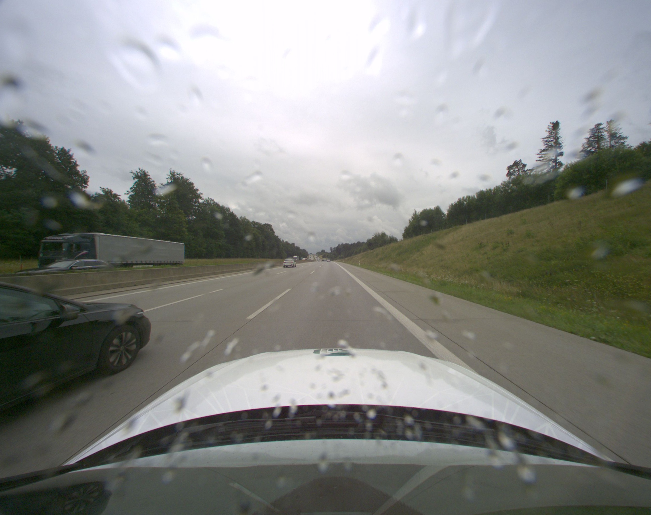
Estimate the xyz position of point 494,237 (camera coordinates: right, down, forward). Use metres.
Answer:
(15.80, -1.76, 23.38)

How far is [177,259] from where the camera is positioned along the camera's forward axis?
116 ft

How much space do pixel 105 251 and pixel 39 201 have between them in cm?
2649

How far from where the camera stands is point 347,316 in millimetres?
6338

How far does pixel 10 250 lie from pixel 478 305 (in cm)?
5789

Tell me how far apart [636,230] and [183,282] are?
80.0ft

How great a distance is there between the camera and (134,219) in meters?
67.3

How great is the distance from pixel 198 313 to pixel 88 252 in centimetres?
2394

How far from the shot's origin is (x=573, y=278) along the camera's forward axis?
9.91 metres

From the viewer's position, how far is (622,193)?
17821mm

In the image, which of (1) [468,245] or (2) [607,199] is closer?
(2) [607,199]

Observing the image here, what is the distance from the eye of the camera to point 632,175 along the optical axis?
2476cm

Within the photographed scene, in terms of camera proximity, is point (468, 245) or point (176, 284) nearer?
point (176, 284)

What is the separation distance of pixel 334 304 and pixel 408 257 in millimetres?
29594

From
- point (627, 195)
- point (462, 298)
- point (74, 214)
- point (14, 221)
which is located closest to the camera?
point (462, 298)

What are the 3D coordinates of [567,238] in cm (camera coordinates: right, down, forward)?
(1452, -108, 1489)

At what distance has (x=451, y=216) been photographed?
212 feet

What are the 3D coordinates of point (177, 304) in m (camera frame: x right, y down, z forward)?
(-5.20, 1.63, 8.33)

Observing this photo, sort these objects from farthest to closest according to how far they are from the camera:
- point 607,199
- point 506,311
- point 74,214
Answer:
1. point 74,214
2. point 607,199
3. point 506,311

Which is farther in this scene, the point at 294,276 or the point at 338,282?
the point at 294,276

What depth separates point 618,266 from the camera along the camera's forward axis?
9.50 metres

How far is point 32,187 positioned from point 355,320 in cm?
5716

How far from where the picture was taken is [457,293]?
9522mm
